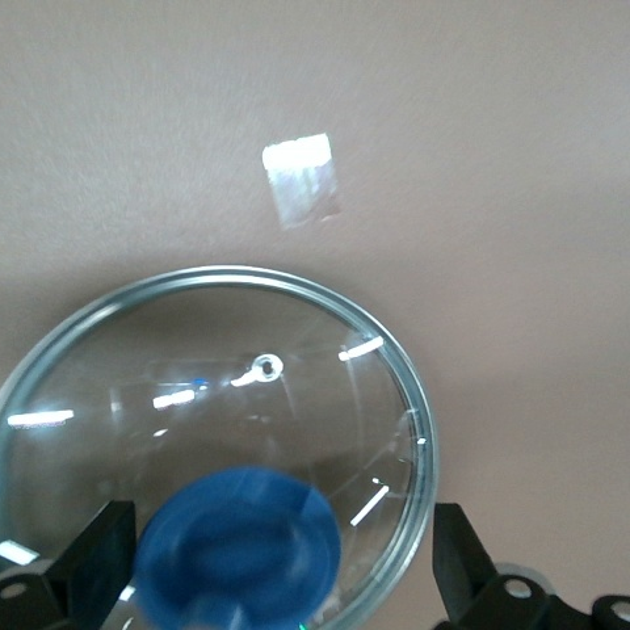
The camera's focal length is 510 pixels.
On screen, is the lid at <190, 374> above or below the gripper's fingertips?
Above
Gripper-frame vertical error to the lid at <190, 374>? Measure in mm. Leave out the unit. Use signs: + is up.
40
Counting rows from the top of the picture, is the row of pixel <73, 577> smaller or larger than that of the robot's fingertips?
Larger
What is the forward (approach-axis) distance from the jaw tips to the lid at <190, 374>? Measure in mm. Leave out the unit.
26
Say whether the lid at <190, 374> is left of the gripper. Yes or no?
Yes
